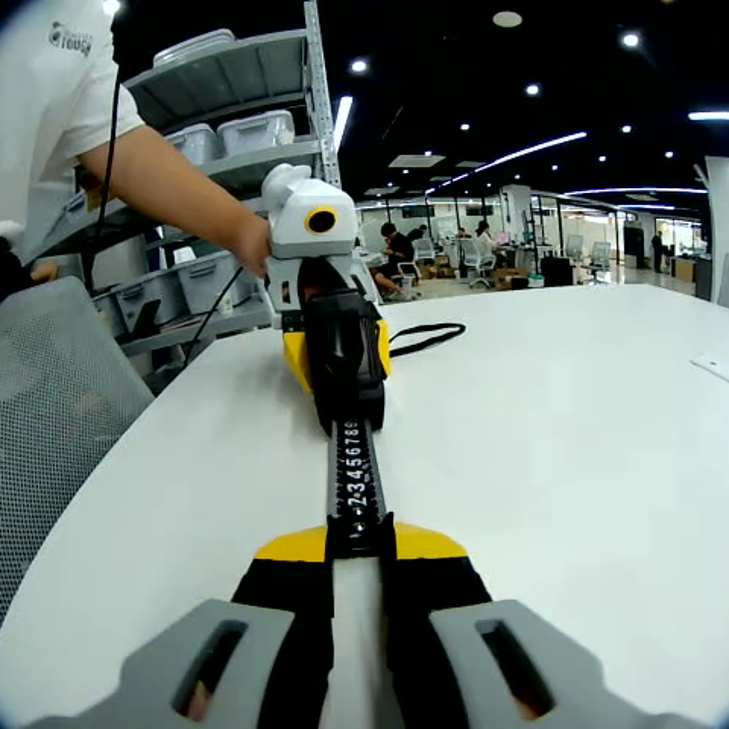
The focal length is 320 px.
- Which vertical direction in the frame gets the black strap @ (457, 330) over to the blade @ (356, 501)?
- down
- Is the blade @ (356, 501) wider than what fits between fingers that open to 4.3 cm? Write 1 for yes and 0 for no.
- 0
- Along the camera's depth axis, is the black strap @ (457, 330) closer or farther than the blade @ (356, 501)?
- farther
